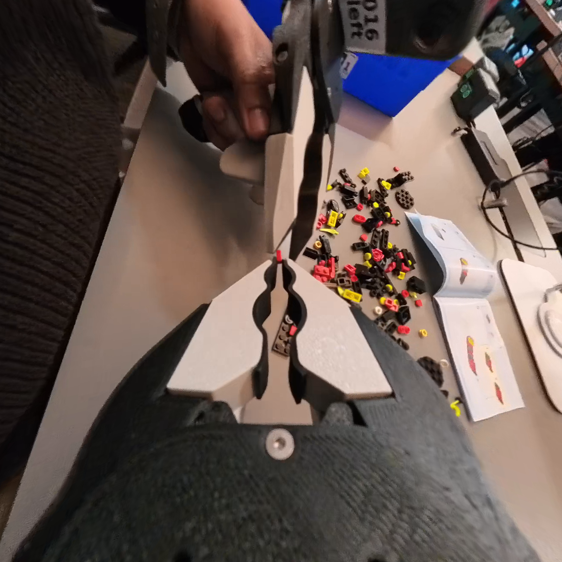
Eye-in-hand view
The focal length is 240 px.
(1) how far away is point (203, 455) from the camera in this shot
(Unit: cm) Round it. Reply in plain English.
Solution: The depth of point (203, 455) is 5 centimetres.
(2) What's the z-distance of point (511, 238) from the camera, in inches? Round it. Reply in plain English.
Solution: The camera sees point (511, 238) at a depth of 16 inches.
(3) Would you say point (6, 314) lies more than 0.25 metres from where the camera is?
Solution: no
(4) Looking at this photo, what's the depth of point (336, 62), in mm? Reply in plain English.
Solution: The depth of point (336, 62) is 167 millimetres.
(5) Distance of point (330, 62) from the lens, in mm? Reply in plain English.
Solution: Seen from the camera, point (330, 62) lies at a depth of 153 millimetres.
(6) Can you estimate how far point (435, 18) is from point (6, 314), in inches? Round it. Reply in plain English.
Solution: Point (6, 314) and point (435, 18) are 10 inches apart.
